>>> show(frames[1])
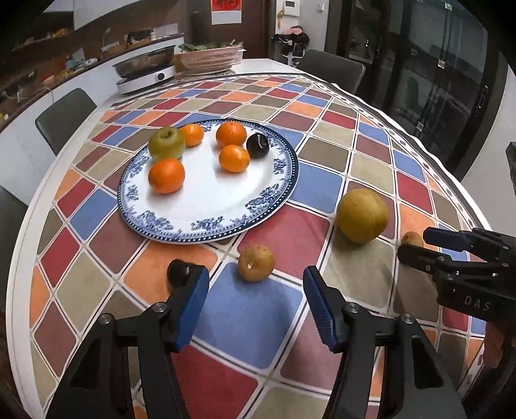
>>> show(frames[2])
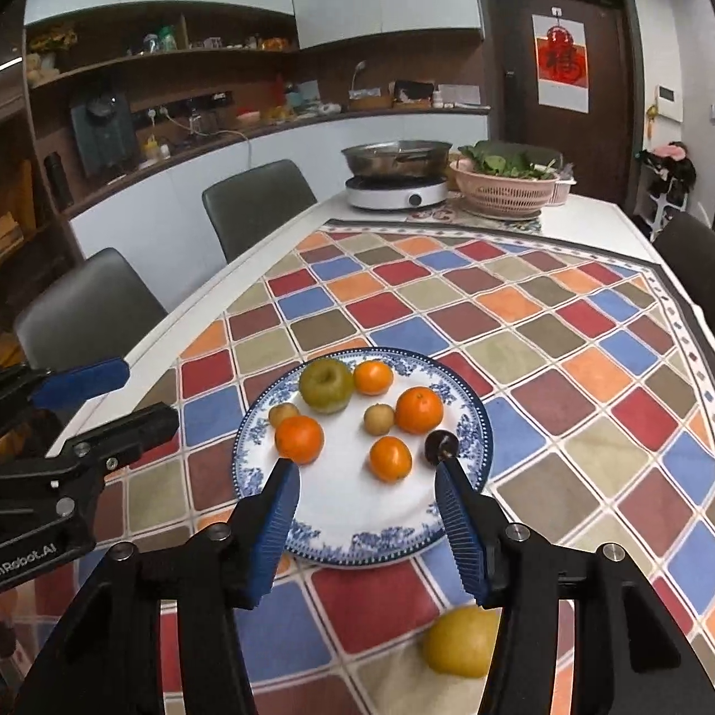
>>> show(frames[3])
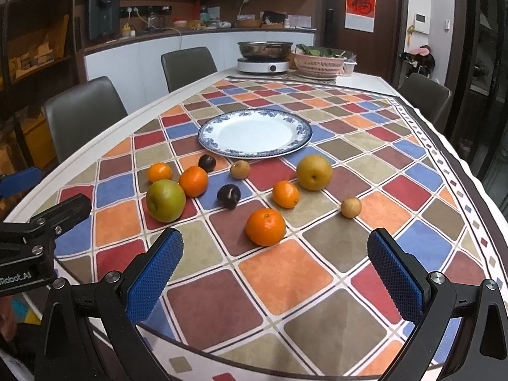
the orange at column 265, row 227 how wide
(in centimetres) Around 4.0 centimeters
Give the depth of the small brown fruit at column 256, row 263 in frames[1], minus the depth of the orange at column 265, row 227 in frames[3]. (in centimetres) -7.2 centimeters
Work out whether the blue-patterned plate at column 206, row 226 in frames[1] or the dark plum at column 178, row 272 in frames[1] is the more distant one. The blue-patterned plate
